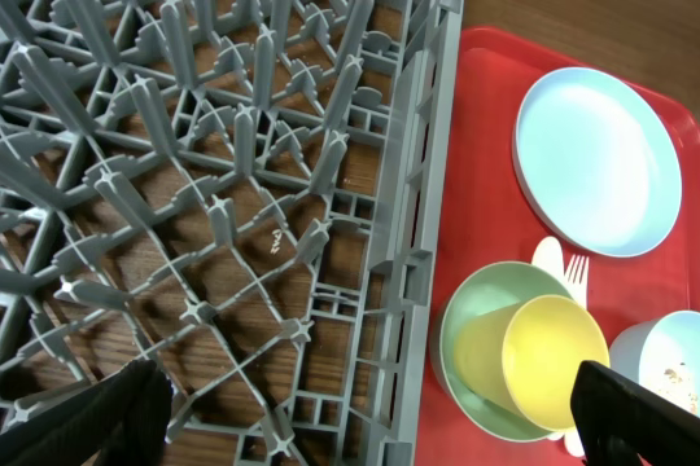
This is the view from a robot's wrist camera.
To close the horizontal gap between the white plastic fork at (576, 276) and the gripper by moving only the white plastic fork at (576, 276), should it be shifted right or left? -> left
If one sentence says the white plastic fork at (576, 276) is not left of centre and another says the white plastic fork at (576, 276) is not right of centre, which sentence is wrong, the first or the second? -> the second
